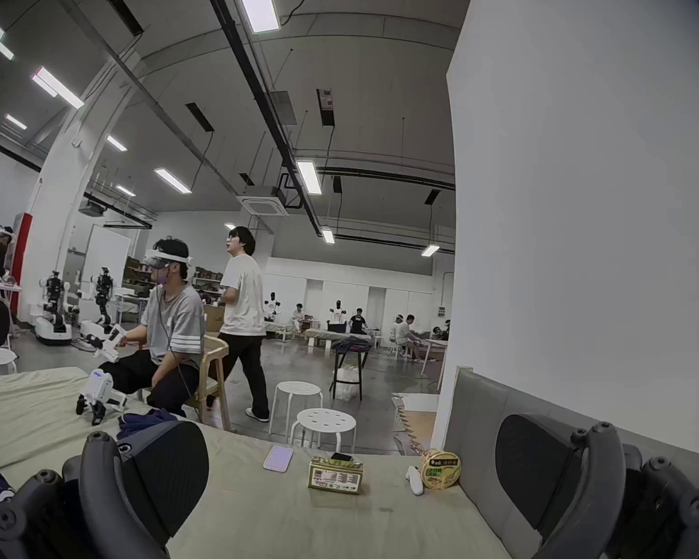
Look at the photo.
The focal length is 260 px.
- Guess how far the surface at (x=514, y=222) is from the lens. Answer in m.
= 0.79
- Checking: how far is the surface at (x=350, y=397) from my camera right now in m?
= 2.94
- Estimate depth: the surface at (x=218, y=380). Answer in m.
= 1.41
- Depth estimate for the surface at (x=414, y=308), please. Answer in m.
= 8.35
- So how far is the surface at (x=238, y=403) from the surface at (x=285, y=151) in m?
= 3.92
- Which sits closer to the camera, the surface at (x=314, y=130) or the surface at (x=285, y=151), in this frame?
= surface at (x=285, y=151)
